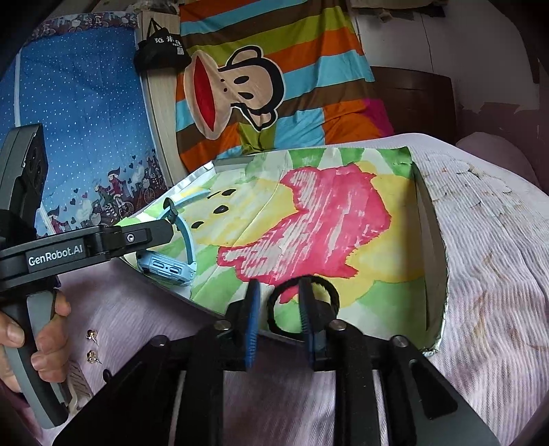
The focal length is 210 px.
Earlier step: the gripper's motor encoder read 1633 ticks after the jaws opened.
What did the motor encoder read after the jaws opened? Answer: 1633 ticks
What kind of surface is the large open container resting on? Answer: A bed with light-coloured bedding
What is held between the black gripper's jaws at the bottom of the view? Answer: Nothing clearly visible
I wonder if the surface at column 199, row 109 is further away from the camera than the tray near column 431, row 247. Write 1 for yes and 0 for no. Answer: 1
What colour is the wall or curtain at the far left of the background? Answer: Blue
